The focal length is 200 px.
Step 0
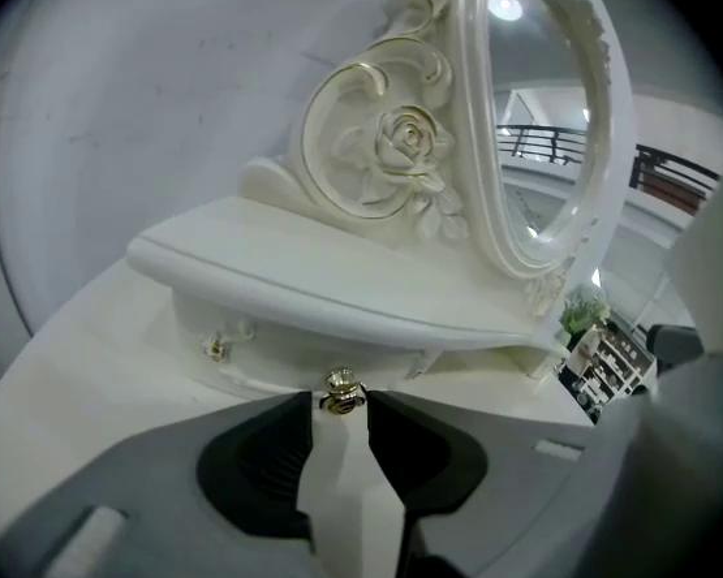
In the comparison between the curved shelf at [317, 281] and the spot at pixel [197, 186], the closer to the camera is the curved shelf at [317, 281].
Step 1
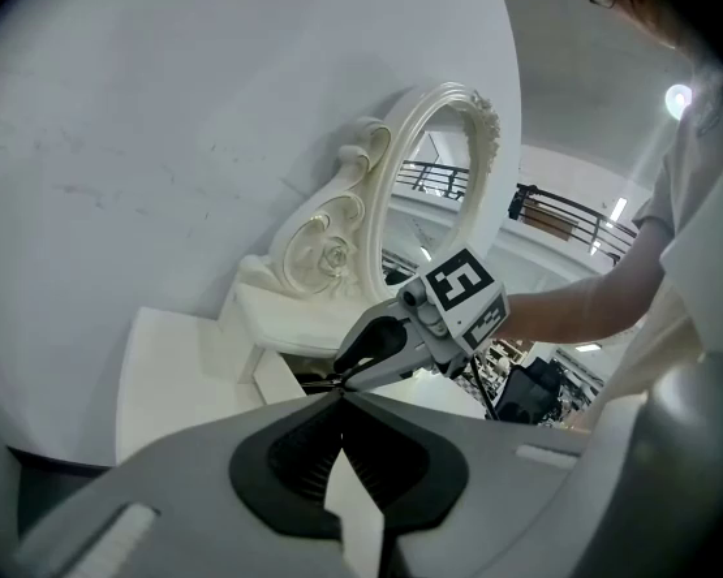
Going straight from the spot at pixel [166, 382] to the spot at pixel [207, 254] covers 19.2 centimeters.
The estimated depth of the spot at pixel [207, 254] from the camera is 24.7 centimeters.
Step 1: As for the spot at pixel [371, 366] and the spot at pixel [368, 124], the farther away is the spot at pixel [368, 124].
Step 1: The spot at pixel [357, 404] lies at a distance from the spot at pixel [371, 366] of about 11.9 centimeters.
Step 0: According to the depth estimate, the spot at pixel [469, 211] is 22.0 centimeters from the camera.
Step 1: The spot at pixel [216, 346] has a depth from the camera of 24.0 centimeters.
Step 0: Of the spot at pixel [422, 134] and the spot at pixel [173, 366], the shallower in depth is the spot at pixel [173, 366].
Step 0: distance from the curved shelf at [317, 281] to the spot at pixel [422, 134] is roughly 16.7 centimeters
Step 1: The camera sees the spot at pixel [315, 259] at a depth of 32.1 centimeters.
